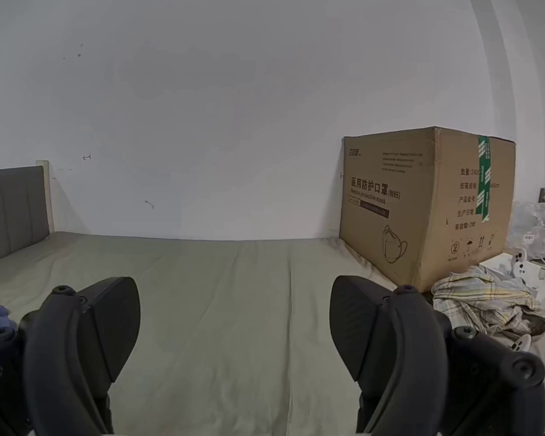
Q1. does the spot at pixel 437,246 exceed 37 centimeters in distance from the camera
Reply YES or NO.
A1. YES

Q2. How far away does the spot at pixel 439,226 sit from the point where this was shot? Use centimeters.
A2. 64.4

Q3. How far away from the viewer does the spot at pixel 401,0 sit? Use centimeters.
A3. 96.2

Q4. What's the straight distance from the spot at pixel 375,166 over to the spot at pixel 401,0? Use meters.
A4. 1.128

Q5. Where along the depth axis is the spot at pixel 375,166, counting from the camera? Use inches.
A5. 35.8

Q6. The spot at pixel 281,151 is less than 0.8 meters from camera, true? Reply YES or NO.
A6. NO

